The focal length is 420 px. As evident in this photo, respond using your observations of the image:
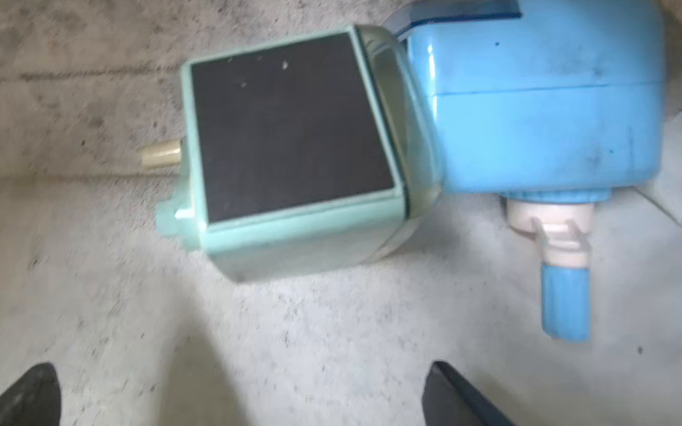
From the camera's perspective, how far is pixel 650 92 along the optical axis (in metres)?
0.135

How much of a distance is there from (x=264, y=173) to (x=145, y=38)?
10.0cm

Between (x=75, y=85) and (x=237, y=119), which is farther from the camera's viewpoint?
(x=75, y=85)

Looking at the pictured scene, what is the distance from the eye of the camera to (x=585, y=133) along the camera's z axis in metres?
0.131

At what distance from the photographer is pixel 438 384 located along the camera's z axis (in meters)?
0.102

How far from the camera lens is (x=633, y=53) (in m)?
0.131

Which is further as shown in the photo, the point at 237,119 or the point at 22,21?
the point at 22,21

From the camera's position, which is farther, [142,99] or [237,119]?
[142,99]

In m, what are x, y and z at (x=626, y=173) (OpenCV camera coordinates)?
(0.077, -0.012, 0.138)

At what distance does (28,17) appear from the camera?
0.137 metres

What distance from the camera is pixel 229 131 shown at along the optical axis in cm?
9.7

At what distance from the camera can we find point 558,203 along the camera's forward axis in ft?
0.465

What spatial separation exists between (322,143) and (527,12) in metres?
0.069

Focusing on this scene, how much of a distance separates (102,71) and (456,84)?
136 mm

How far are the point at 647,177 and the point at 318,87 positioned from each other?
10.0cm

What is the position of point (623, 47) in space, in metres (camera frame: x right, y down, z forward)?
(0.074, -0.043, 0.130)

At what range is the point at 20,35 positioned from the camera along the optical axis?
139 millimetres
